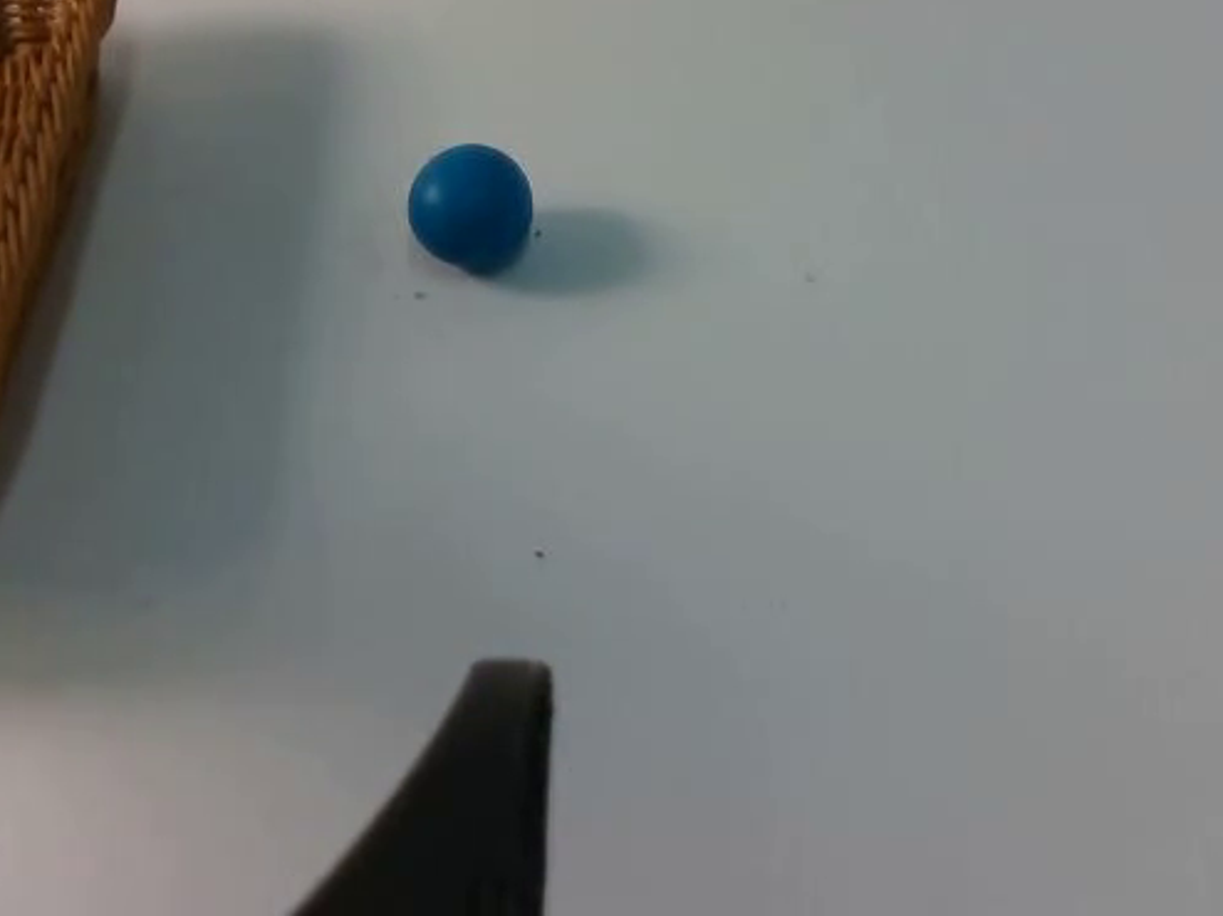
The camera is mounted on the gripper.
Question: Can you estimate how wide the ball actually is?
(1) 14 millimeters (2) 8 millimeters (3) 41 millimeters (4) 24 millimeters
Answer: (3)

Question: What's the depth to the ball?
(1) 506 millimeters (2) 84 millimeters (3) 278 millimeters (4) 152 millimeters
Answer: (1)

